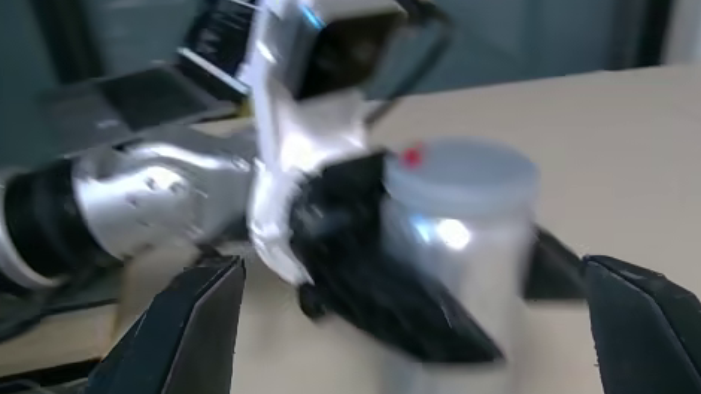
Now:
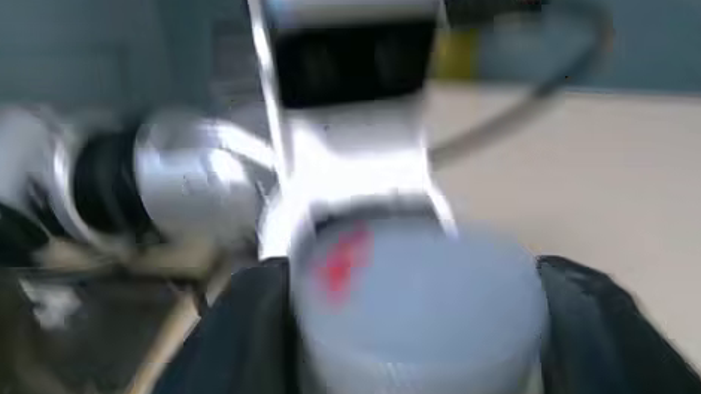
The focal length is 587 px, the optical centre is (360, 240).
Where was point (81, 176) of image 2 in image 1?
[19, 215]
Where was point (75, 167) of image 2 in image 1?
[5, 210]
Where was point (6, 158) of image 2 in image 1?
out of view
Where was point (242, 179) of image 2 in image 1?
[180, 182]
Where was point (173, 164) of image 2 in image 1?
[113, 183]
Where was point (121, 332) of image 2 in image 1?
out of view
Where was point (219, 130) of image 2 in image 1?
[147, 148]
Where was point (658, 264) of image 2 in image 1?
hidden
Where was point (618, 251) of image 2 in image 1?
hidden
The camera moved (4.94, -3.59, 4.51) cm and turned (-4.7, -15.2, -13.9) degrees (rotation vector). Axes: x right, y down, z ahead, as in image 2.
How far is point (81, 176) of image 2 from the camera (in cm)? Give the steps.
Same point in image 1: (19, 215)
Lens distortion: small
Without the rotation = (19, 215) rotated by (4.7, 15.2, 13.9) degrees = (219, 116)
Disparity in x = 219 - 81 = 138 px
Pixels from centre = 219 - 360 = -141 px
Depth = (focal length * move right - pixels from centre * move ahead) / disparity = (587 * 4.94 - (-141) * 4.51) / 138 = (2899.78 - (-635.91)) / 138 = 3535.69 / 138 = 25.6 cm
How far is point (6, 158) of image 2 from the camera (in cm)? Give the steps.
Same point in image 1: out of view, so can't triangulate
Depth: about 26.6 cm
